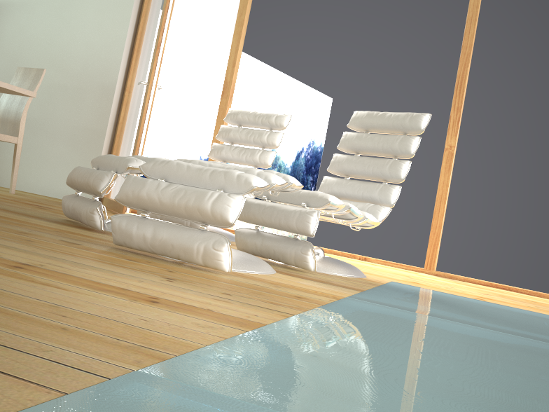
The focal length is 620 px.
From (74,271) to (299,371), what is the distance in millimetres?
902

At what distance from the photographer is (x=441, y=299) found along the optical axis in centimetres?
289

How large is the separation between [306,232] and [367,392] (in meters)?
1.85

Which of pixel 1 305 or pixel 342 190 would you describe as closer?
pixel 1 305

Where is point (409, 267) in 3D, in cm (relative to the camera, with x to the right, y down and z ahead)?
(100, 45, 457)

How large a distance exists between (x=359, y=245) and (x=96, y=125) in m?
2.49

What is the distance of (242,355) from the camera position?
119 cm

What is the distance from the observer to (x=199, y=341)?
48.8 inches

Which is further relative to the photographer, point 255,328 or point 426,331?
point 426,331

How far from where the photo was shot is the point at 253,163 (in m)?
4.49

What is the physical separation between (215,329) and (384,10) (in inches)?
156

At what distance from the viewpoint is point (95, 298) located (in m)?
1.48

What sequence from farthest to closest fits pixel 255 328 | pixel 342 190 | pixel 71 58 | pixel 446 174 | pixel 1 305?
pixel 71 58
pixel 446 174
pixel 342 190
pixel 255 328
pixel 1 305

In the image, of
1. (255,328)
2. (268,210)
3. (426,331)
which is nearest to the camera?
(255,328)

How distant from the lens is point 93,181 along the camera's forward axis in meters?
3.09

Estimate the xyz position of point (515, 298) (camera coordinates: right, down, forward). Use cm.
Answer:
(145, 56, 373)

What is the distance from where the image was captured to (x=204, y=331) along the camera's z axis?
1.34 meters

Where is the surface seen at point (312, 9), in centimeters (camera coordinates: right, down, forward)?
(31, -160, 497)

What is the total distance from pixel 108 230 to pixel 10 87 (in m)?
1.61

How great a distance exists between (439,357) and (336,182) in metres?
2.18

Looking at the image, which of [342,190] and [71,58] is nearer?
[342,190]

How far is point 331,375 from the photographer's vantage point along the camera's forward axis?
3.81ft

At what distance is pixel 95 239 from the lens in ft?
8.94
